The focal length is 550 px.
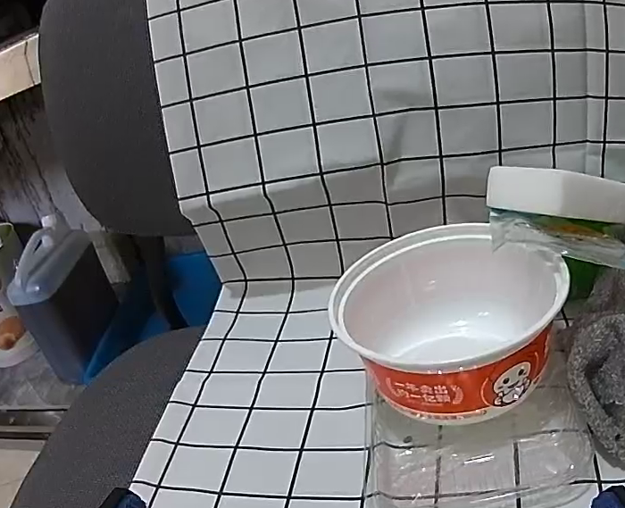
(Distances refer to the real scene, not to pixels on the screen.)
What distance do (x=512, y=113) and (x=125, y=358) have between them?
385mm

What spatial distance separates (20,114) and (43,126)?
66 mm

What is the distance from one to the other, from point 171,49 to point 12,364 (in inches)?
38.93

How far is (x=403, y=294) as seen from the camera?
37.6cm

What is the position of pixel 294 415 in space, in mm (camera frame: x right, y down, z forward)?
(-14, 113, 375)

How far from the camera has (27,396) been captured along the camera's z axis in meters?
1.04

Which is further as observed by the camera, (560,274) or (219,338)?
(219,338)

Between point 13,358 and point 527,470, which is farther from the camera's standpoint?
point 13,358

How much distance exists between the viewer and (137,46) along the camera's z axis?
0.42 m

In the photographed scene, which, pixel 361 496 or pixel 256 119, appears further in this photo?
pixel 256 119

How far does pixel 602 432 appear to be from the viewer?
0.26 m

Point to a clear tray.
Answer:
(479,475)

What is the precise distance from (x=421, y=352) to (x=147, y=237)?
0.27 metres

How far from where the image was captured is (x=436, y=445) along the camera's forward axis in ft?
1.04

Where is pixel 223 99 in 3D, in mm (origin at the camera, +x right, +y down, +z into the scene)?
(-71, -123, 423)

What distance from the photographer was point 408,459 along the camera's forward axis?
0.31m

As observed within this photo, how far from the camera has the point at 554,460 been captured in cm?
27.5

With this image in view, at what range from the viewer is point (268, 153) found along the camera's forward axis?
429 millimetres
